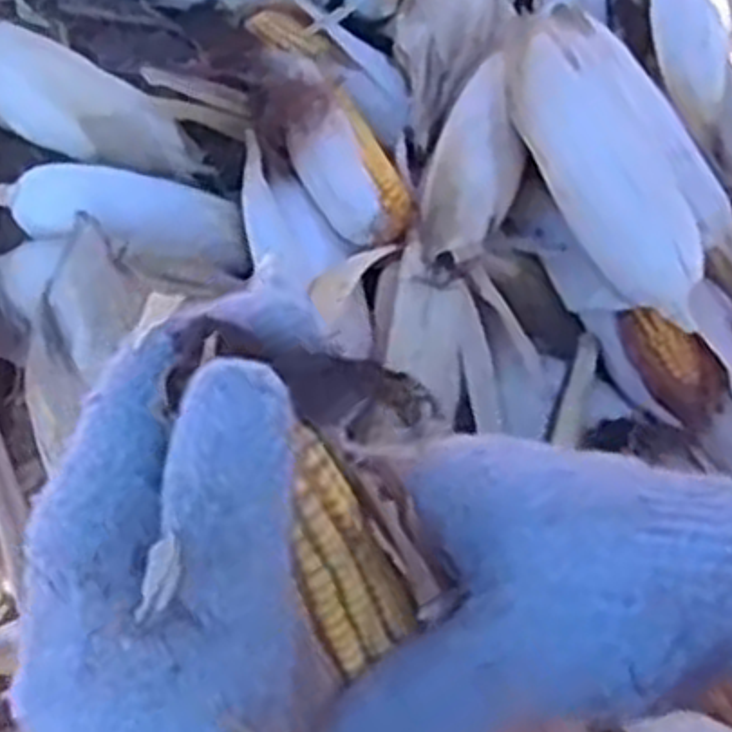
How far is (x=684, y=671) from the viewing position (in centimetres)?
34.6

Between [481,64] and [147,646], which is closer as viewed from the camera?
[147,646]

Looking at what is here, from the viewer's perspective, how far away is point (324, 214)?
0.832m

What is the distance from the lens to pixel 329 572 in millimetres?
335

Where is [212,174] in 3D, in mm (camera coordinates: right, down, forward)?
(-110, -138, 894)

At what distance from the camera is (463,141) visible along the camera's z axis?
0.829 m

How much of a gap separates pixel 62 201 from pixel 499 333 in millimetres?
308

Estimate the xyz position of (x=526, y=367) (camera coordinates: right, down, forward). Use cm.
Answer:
(10.3, 0.1, 83.3)

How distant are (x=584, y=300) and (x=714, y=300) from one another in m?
0.079

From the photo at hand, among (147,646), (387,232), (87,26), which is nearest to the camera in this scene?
(147,646)

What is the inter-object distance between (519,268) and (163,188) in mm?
249

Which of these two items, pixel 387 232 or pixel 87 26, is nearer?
pixel 387 232

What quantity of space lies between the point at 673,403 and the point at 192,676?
1.872 ft

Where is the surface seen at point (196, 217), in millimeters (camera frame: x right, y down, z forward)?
(-117, -102, 854)

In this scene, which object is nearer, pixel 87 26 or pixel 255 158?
pixel 255 158

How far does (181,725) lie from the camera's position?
0.291 metres

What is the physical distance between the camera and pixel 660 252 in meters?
0.775

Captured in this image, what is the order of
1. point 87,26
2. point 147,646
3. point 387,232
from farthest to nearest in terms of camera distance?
point 87,26
point 387,232
point 147,646

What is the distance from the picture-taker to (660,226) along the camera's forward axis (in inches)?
30.36

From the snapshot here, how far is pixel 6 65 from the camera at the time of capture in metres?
0.866

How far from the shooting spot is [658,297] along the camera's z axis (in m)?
0.788

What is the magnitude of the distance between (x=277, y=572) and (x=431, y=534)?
7.3 cm

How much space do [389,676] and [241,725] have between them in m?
0.062
